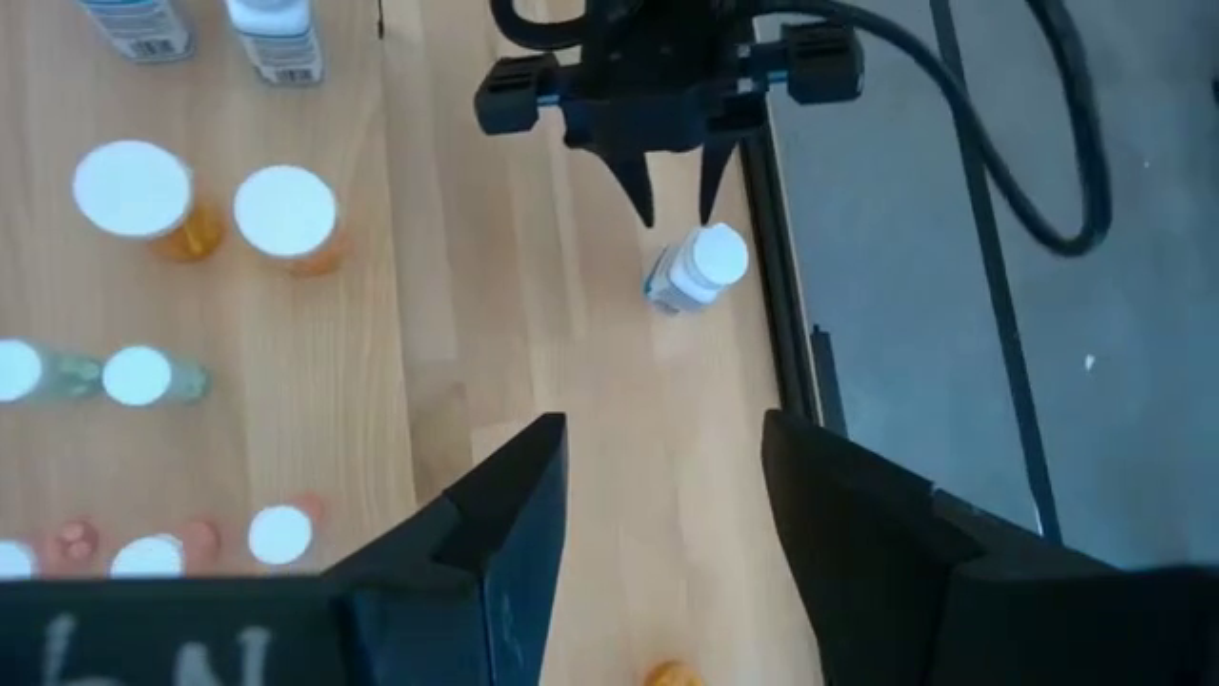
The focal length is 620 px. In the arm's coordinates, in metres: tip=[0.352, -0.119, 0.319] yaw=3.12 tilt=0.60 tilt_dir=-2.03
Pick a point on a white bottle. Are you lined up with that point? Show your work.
White bottle: at (277, 58)
Where the gripper would land if lowered straight down: (492, 452)
Offset right in the picture ≈ -0.130 m
Offset up in the picture ≈ 0.211 m
Picture right, in the arm's axes = (cos(yaw), sin(yaw)) = (cos(3.12), sin(3.12)) = (-1.000, 0.022)
Picture up, in the arm's axes = (-sin(yaw), cos(yaw)) = (-0.022, -1.000)
Move = offset right × picture right + offset up × picture up = -0.130 × (-1.000, 0.022) + 0.211 × (-0.022, -1.000) = (0.125, -0.214) m
New position = tip + move = (0.352, -0.119) + (0.125, -0.214) = (0.477, -0.333) m
Length of the move = √(0.125² + (-0.214)²) = 0.248 m
Lined up (within 0.02 m)? 0.248 ≥ 0.02, so no
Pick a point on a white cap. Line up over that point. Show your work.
White cap: at (134, 180)
Where the gripper would land if lowered straight down: (492, 452)
Offset right in the picture ≈ -0.175 m
Offset up in the picture ≈ 0.121 m
Picture right, in the arm's axes = (cos(yaw), sin(yaw)) = (cos(3.12), sin(3.12)) = (-1.000, 0.022)
Picture up, in the arm's axes = (-sin(yaw), cos(yaw)) = (-0.022, -1.000)
Move = offset right × picture right + offset up × picture up = -0.175 × (-1.000, 0.022) + 0.121 × (-0.022, -1.000) = (0.172, -0.125) m
New position = tip + move = (0.352, -0.119) + (0.172, -0.125) = (0.524, -0.244) m
Length of the move = √(0.172² + (-0.125)²) = 0.213 m
Already lined up (within 0.02 m)? 0.213 ≥ 0.02, so no
